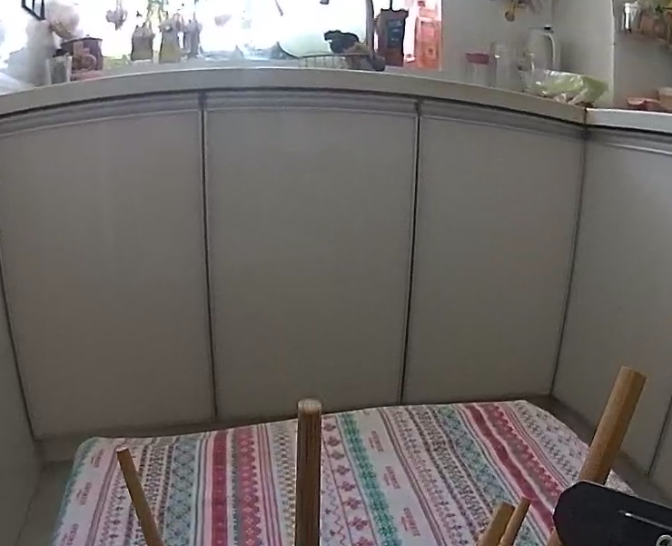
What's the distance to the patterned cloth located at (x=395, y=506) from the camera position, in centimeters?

Approximately 49.6 centimeters.

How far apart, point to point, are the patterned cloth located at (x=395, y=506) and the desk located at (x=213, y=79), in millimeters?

791 millimeters or so.

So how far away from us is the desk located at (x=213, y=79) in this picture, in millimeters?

About 963 millimeters.

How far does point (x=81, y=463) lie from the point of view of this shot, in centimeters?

Somewhere near 54.4 centimeters.

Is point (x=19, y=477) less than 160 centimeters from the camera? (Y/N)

Y

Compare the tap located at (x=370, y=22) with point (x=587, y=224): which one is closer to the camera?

Looks like point (x=587, y=224).

